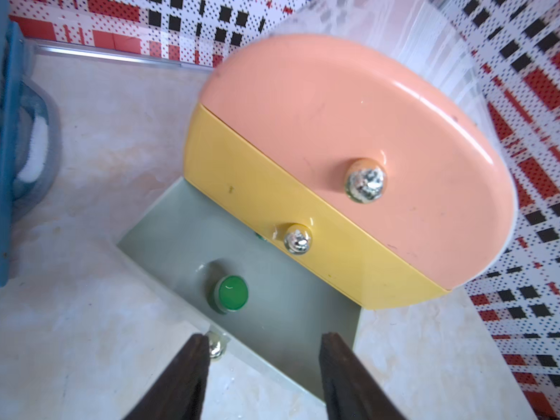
claw alignment to the yellow drawer located at (249, 178)	Left 0.01 metres, up 0.03 metres
